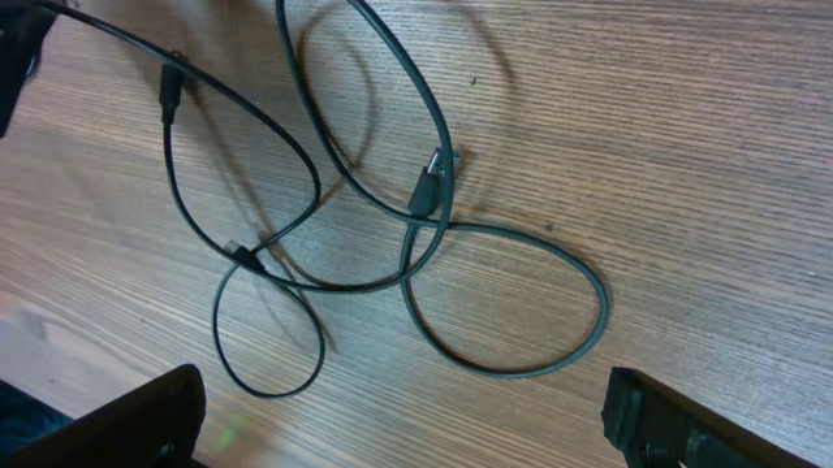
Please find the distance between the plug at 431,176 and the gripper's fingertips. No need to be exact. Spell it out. twelve centimetres
